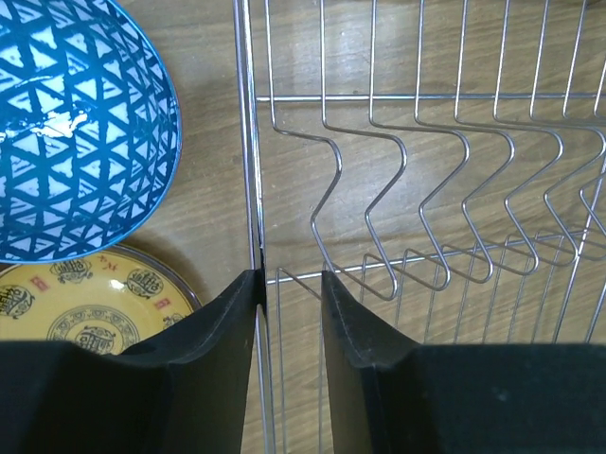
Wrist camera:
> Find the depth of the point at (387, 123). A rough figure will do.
26 centimeters
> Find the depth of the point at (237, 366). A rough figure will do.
9 centimeters
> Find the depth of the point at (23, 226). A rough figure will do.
17 centimeters
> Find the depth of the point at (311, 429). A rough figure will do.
32 centimeters
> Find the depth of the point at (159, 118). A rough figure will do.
17 centimeters
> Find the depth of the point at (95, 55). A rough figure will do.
17 centimeters
